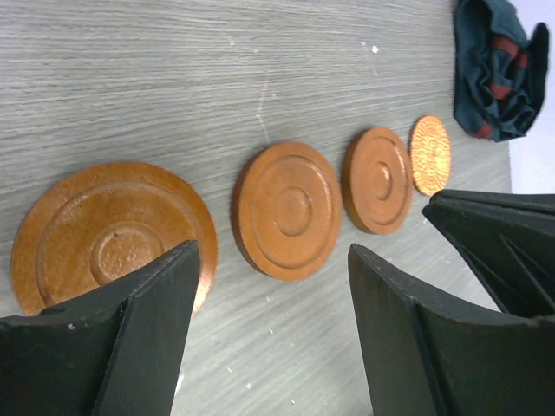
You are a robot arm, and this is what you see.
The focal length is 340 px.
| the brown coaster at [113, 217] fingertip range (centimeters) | 9.6 |
